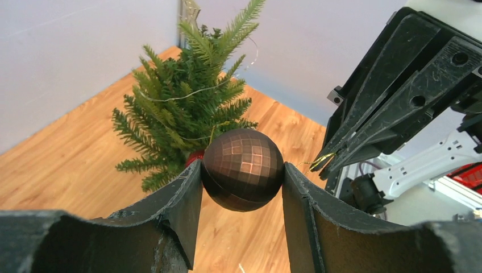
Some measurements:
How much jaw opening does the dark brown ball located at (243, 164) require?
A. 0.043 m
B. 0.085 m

A

